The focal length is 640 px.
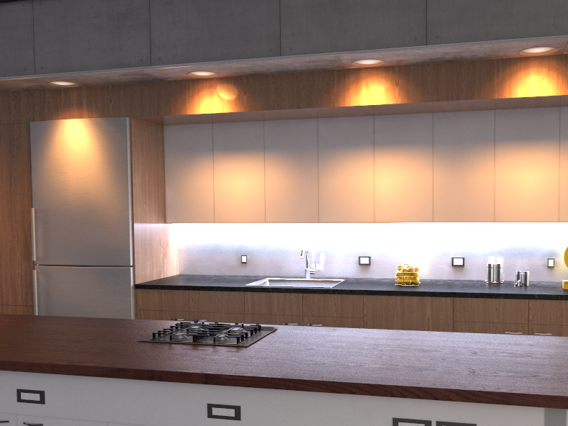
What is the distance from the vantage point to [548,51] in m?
4.27

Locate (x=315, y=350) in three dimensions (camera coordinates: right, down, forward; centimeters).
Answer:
(16, 69, 318)

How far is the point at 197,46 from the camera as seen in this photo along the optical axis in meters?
4.67

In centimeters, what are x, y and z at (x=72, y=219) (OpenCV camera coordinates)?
(-179, 6, 552)

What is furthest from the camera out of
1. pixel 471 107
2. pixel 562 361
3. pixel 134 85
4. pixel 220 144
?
pixel 220 144

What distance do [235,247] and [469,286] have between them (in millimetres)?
2196

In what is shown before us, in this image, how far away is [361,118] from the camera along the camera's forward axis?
17.6ft

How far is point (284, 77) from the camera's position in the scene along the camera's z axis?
197 inches

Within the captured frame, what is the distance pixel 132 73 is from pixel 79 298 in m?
1.97

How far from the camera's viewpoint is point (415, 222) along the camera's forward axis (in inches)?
206

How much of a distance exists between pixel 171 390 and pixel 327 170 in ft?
9.52

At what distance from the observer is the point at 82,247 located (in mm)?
5492

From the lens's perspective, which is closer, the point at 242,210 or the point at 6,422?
the point at 6,422

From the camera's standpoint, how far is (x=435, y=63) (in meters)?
4.64

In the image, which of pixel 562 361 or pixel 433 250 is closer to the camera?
pixel 562 361

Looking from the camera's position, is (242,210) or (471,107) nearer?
(471,107)

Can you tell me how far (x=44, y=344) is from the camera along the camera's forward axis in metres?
3.46

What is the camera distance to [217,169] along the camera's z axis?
5.77m

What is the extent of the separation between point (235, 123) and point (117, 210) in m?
1.26

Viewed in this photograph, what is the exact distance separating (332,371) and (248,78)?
2952 millimetres

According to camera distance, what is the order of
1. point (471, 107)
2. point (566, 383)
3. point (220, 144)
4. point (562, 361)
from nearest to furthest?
point (566, 383)
point (562, 361)
point (471, 107)
point (220, 144)

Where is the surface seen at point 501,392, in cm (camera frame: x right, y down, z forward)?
(84, 69, 240)

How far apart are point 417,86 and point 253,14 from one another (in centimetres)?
129
